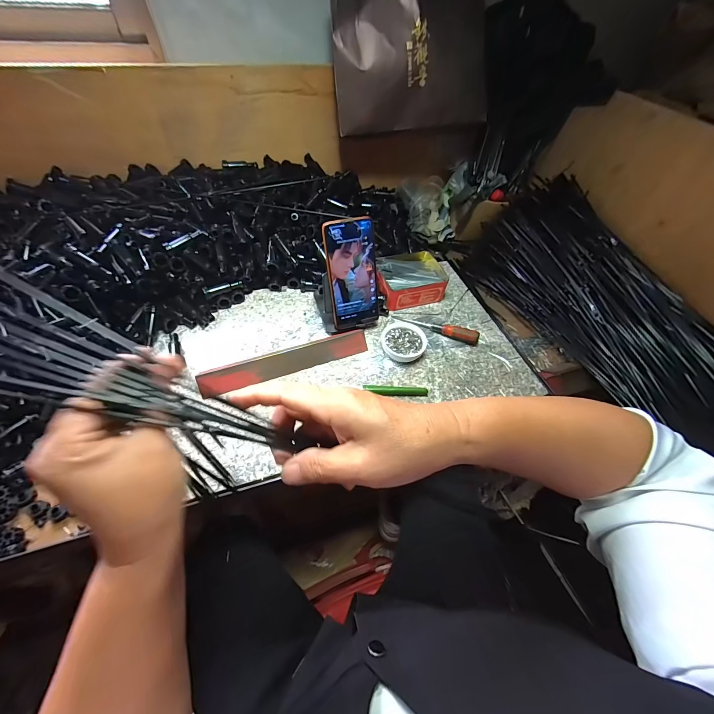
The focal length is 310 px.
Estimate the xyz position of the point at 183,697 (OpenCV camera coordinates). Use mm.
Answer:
(-125, 244, 221)

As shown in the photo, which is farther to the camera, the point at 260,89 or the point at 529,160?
the point at 529,160

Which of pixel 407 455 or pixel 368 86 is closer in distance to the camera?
pixel 407 455

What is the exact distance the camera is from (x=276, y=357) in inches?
19.11

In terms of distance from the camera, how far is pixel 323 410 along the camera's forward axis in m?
0.19

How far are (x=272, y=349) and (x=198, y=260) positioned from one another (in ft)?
0.67

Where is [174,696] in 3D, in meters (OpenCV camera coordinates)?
(-0.125, 0.233, 0.212)

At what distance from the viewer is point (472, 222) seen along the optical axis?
721 mm

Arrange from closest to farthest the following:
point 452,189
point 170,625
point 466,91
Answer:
point 170,625 → point 466,91 → point 452,189

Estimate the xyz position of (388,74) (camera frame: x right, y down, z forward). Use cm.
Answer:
(5.4, -48.9, 53.4)

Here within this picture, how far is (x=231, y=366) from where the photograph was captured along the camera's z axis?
465 mm

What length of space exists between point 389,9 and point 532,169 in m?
0.47

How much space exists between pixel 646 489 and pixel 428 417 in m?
0.18

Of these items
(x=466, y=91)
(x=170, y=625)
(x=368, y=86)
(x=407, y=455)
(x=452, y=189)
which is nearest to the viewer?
(x=407, y=455)

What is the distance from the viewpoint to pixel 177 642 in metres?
0.22

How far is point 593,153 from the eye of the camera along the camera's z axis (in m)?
0.66

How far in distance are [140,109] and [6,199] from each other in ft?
0.95

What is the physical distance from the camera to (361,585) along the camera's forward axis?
89.1cm

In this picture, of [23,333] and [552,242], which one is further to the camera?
[552,242]

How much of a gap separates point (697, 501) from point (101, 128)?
0.92 m

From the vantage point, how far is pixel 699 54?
0.68m

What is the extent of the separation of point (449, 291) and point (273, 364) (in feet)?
1.26

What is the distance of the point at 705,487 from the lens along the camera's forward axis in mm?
218
